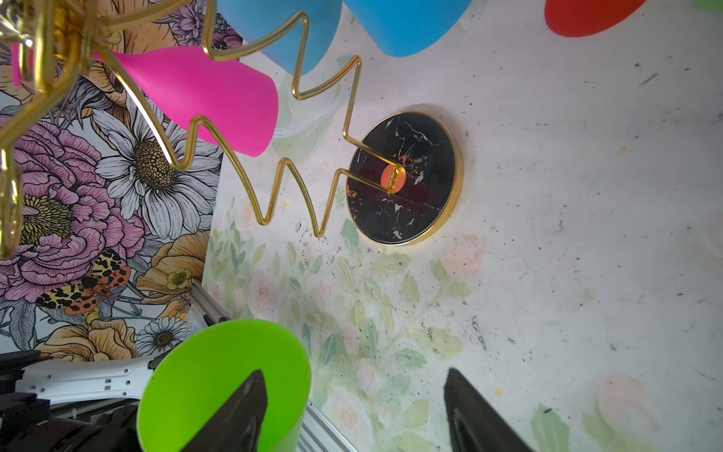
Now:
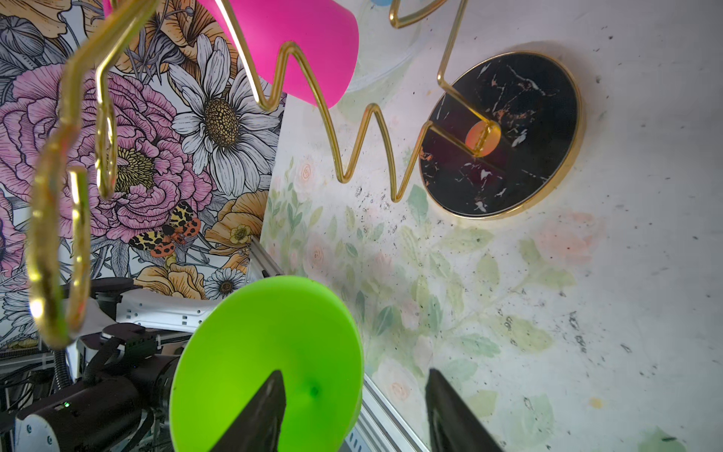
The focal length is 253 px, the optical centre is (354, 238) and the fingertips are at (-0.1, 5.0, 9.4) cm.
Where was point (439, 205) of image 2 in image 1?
[366, 235]
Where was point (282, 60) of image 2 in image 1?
[193, 130]
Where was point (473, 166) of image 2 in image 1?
[388, 201]
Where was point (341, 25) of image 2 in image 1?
[259, 89]
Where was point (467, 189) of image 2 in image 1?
[386, 221]
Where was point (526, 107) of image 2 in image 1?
[421, 153]
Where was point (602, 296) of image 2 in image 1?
[491, 300]
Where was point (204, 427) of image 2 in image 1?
out of view
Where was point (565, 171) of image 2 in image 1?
[454, 202]
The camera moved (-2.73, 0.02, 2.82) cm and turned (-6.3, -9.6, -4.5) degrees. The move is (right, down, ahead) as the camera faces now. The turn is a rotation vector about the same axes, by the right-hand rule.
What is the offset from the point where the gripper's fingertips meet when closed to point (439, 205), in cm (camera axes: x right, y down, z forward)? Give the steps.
Match in image 1: (366, 235)
Lens distortion: small
With the camera's turn undone = (366, 235) rotated by (6.3, 9.6, 4.5) degrees = (411, 209)
Disparity in x = 411 - 439 = -28 px
Pixels from centre = 411 - 354 = 57 px
Depth = (focal length * move right - pixels from centre * move ahead) / disparity = (253 * (-2.73) - 57 * 2.82) / (-28) = (-690.69 - 160.74) / (-28) = -851.43 / (-28) = 30.4 cm
Right of the camera ≈ 10.3 cm
Down from the camera ≈ -3.8 cm
From the fingertips = (right, down, depth) - fingertips = (10.3, -3.8, 30.4) - (-0.1, 5.0, 9.4) = (10.4, -8.8, 21.0) cm
Between the fingers? no
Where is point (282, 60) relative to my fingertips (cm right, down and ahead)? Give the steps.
Match in image 1: (193, 130)
Lens distortion: small, but non-square pixels can throw off triangulation
Depth ≈ 12.3 cm
Right of the camera ≈ -3.5 cm
Down from the camera ≈ -8.2 cm
From the fingertips = (right, down, depth) - fingertips = (-3.5, -8.2, 12.3) - (-0.1, 5.0, 9.4) = (-3.4, -13.2, 2.9) cm
Between the fingers? no
